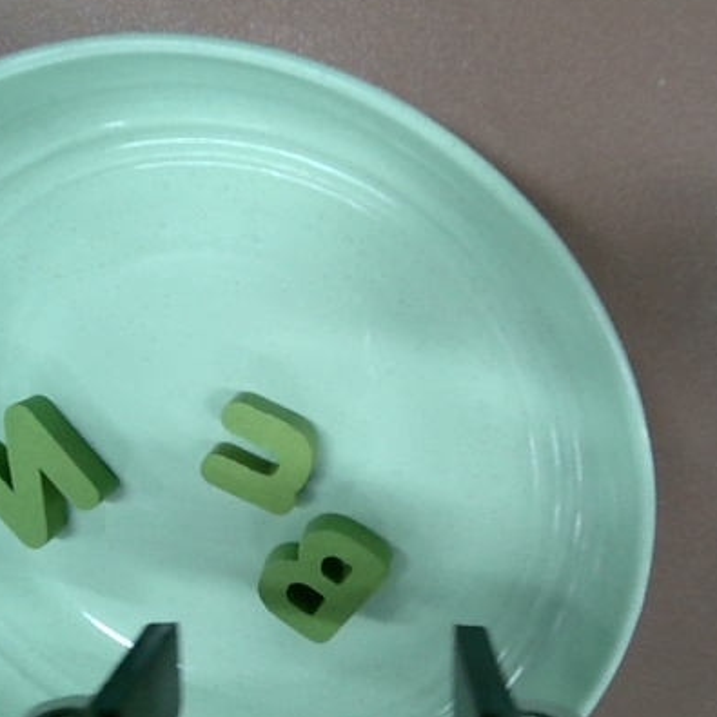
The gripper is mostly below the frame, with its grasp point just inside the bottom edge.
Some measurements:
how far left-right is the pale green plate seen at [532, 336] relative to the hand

Best guess: 46 millimetres right.

